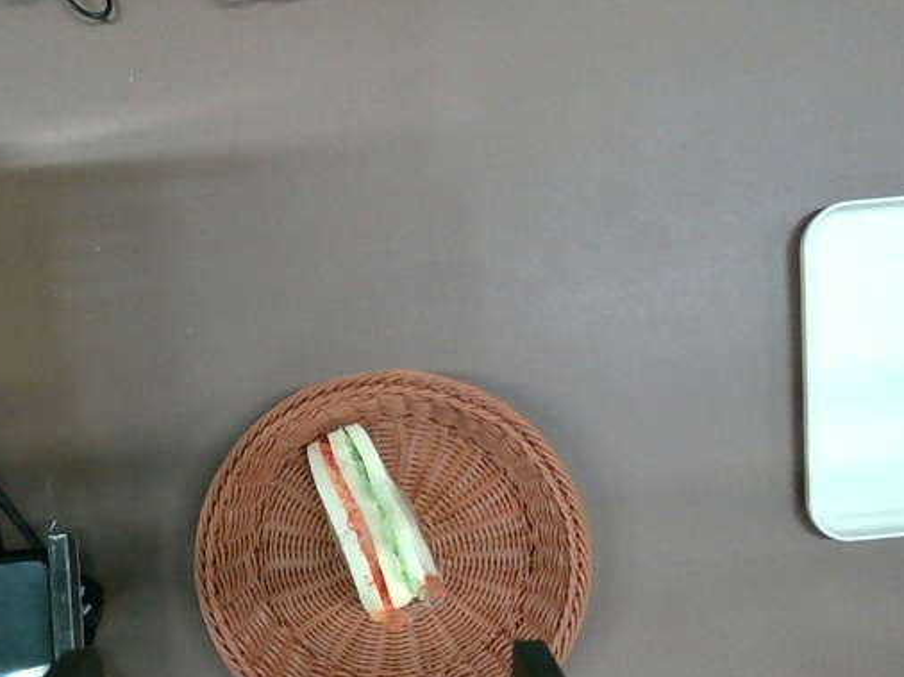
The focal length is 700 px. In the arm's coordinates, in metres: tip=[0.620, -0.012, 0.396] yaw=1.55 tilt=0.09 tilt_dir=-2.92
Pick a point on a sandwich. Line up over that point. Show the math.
Sandwich: pixel (370, 517)
Going straight down, the gripper lands at: (397, 448)
Offset right in the image ≈ -0.017 m
Offset up in the image ≈ -0.037 m
Image right, in the arm's axes = (cos(yaw), sin(yaw)) = (cos(1.55), sin(1.55)) = (0.021, 1.000)
Image up, in the arm's axes = (-sin(yaw), cos(yaw)) = (-1.000, 0.021)
Move = offset right * image right + offset up * image up = -0.017 * (0.021, 1.000) + (-0.037) * (-1.000, 0.021) = (0.037, -0.018) m
Target = tip + move = (0.620, -0.012) + (0.037, -0.018) = (0.657, -0.030) m
Length of the move = sqrt(0.037^2 + (-0.018)^2) = 0.041 m
Lined up to begin with (within 0.02 m)? 0.041 >= 0.02, so no
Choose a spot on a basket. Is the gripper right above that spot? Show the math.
Basket: pixel (293, 643)
Going straight down, the gripper lands at: (397, 448)
Offset right in the image ≈ -0.087 m
Offset up in the image ≈ -0.159 m
Image right, in the arm's axes = (cos(yaw), sin(yaw)) = (cos(1.55), sin(1.55)) = (0.021, 1.000)
Image up, in the arm's axes = (-sin(yaw), cos(yaw)) = (-1.000, 0.021)
Move = offset right * image right + offset up * image up = -0.087 * (0.021, 1.000) + (-0.159) * (-1.000, 0.021) = (0.157, -0.090) m
Target = tip + move = (0.620, -0.012) + (0.157, -0.090) = (0.777, -0.102) m
Length of the move = sqrt(0.157^2 + (-0.090)^2) = 0.181 m
Lined up (within 0.02 m)? 0.181 >= 0.02, so no
